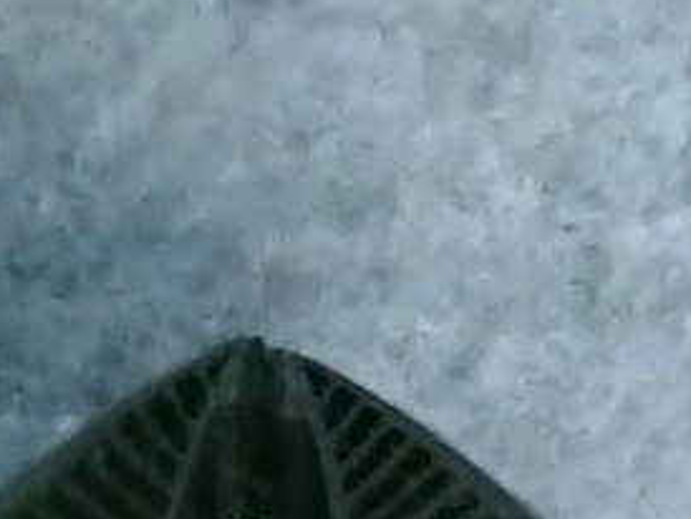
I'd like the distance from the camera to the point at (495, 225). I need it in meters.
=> 0.140 meters
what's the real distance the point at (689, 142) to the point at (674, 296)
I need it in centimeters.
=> 1.9 centimeters
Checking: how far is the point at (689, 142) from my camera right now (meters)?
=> 0.142 meters
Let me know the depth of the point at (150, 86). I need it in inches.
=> 5.5 inches
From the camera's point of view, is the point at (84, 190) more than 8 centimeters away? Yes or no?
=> yes
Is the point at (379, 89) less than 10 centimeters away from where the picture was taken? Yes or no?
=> no
